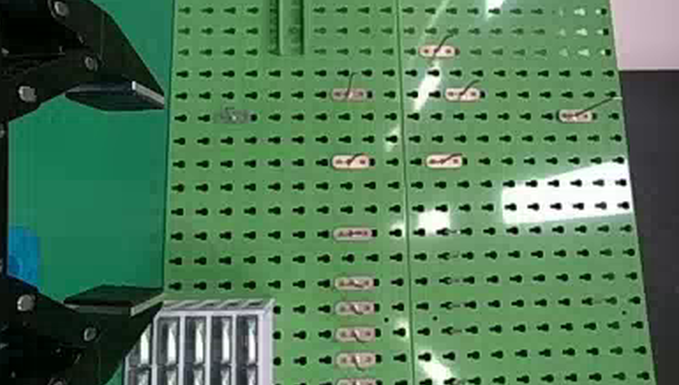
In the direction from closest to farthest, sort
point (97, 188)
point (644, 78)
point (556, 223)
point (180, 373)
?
point (97, 188) → point (180, 373) → point (556, 223) → point (644, 78)

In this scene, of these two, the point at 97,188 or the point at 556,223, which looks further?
the point at 556,223

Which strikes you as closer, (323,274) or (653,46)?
(323,274)

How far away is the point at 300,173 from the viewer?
79.3cm

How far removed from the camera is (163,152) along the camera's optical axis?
75.1cm

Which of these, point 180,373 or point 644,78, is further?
point 644,78

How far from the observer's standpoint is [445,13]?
0.868 meters

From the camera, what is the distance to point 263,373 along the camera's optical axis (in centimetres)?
62.1

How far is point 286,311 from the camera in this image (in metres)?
0.753

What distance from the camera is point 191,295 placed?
745mm

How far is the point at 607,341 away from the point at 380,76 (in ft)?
2.376

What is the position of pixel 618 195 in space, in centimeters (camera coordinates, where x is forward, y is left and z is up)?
(83.4, -59.8, -0.6)

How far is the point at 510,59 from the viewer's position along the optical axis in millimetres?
862

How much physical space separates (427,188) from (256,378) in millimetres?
488

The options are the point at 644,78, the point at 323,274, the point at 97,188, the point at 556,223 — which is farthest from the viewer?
the point at 644,78

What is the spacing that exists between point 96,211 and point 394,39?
67.6cm

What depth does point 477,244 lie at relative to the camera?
799mm

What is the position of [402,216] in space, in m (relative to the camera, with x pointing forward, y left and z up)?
(0.795, -0.131, -0.050)

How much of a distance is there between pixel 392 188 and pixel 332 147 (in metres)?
0.152

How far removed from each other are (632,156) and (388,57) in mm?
651

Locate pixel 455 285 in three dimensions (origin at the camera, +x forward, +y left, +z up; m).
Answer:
(0.784, -0.237, -0.190)

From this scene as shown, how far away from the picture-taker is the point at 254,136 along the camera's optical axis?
31.41 inches

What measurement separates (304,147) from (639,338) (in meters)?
0.795
